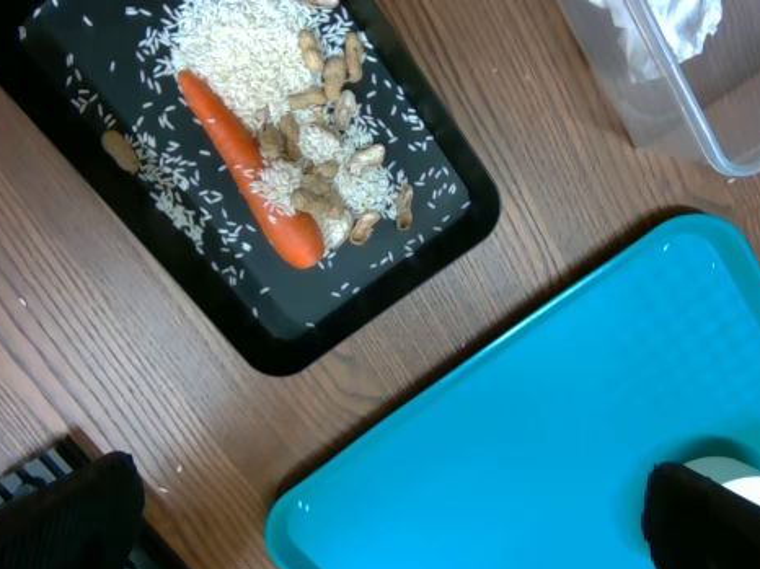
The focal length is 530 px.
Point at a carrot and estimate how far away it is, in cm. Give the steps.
Pixel: (292, 233)
Edges: (185, 71), (313, 263)
Apparent size = √((313 - 185)² + (263 - 71)²) = 231 px
True size ≈ 13.5 cm
Distance from the camera = focal length · true size / apparent size = 530 · 13.5 / 231 = 31.0 cm
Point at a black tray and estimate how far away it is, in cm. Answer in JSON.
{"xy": [282, 325], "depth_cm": 36.6}
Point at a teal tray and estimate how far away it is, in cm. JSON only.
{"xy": [656, 372], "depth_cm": 39.9}
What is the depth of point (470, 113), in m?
0.340
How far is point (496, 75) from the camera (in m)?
0.335
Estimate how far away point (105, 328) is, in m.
0.358
